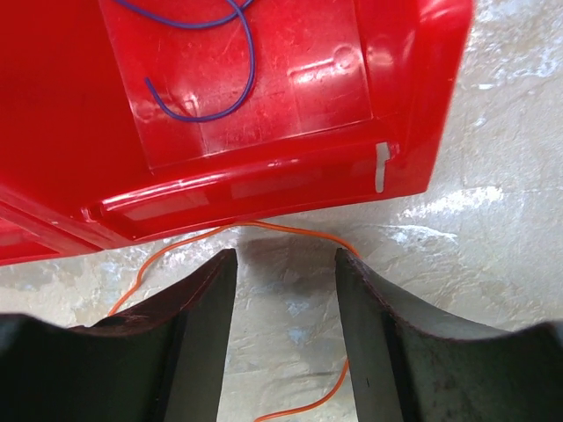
is the surface at column 376, row 299 behind the surface at column 172, row 338 depth-wise yes
is the surface at column 252, row 184 behind the surface at column 396, row 232 depth-wise no
is the surface at column 266, row 309 behind the surface at column 443, row 149 depth-wise yes
Could you estimate how far the surface at column 304, row 32 is from the camera? 13.0 centimetres
How far apart, point to point, are the surface at column 304, row 32 and the surface at column 172, row 338? 11.6 centimetres
